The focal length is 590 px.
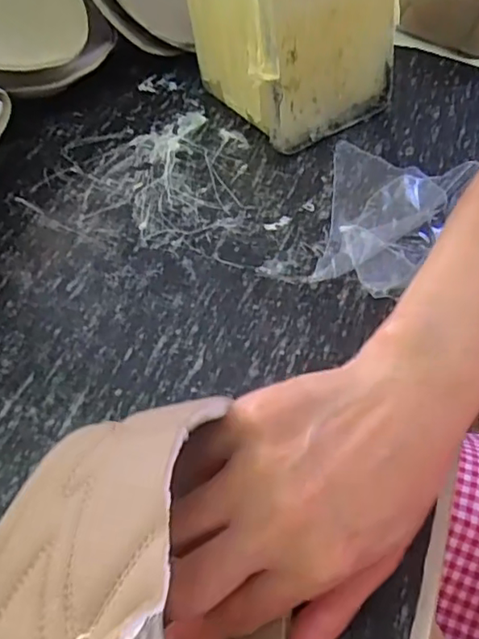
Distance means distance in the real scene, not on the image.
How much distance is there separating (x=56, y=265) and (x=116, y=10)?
219mm

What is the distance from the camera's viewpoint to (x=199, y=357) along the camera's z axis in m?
0.328

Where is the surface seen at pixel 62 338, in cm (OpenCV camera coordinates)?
(-9.8, 1.1, 34.5)

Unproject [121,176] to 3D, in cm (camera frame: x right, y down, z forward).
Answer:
(-8.1, -10.1, 42.7)

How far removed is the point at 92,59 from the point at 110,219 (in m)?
0.175

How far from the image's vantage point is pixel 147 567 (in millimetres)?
148

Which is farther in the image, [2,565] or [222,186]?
[222,186]

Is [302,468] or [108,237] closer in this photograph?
[302,468]

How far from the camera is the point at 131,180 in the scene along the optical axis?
16.65 inches

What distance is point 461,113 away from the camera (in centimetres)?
44.3

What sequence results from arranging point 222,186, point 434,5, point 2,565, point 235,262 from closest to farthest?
1. point 2,565
2. point 235,262
3. point 222,186
4. point 434,5

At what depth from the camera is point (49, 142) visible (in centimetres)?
45.9

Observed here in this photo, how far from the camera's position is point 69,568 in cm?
16.8

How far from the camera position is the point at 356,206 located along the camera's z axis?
39.0 cm

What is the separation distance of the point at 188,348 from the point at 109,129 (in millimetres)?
216

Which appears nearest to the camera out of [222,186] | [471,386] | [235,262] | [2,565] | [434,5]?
[2,565]

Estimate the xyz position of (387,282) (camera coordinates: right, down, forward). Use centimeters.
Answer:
(8.9, -2.2, 34.0)

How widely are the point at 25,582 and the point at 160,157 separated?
1.065 feet

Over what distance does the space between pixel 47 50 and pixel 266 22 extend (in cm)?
17.4

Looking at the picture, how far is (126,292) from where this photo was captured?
14.26 inches

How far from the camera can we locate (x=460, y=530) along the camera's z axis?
36.1 cm

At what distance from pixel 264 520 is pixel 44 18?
416 millimetres

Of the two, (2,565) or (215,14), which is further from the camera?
(215,14)
